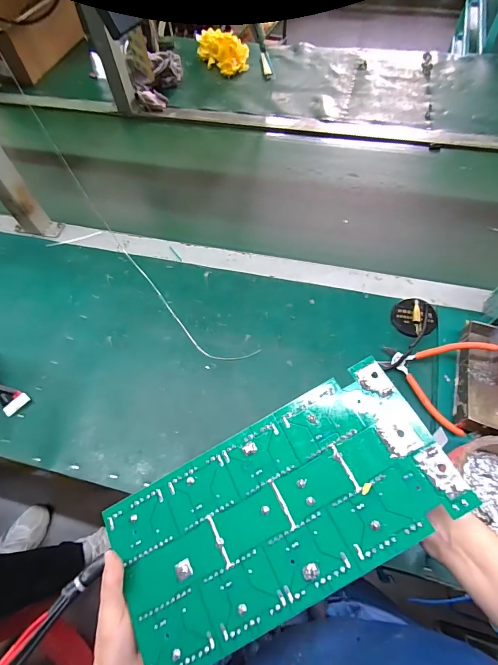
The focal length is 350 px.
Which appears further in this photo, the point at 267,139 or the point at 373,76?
the point at 373,76

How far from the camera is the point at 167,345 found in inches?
22.19

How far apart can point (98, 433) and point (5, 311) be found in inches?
12.19

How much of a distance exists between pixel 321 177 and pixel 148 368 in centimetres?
54.7

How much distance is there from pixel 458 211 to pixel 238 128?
550 millimetres

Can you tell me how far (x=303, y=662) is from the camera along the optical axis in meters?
0.241

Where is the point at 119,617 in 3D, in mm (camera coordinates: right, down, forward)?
(-103, 227, 278)

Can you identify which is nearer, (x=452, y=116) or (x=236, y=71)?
(x=452, y=116)

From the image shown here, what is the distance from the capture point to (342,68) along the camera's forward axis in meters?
0.956

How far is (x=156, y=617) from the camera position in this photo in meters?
0.280

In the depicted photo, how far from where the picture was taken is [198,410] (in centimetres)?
52.3

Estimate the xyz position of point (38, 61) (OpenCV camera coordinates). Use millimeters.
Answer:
(-608, -781, 1004)

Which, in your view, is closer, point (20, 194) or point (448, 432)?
point (448, 432)

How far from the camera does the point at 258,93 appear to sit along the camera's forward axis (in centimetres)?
93.2

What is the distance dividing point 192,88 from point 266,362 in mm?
839

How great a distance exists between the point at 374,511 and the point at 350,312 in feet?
1.175

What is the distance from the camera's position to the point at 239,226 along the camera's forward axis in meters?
0.714

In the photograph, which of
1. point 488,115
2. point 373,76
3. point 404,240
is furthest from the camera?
point 373,76

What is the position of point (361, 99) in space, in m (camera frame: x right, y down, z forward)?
(0.287, -0.595, 0.889)

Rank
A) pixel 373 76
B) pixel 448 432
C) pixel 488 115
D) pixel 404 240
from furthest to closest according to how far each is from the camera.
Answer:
pixel 373 76 → pixel 488 115 → pixel 404 240 → pixel 448 432

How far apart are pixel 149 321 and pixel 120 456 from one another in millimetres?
217

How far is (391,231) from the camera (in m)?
0.682

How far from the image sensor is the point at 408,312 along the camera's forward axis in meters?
0.566
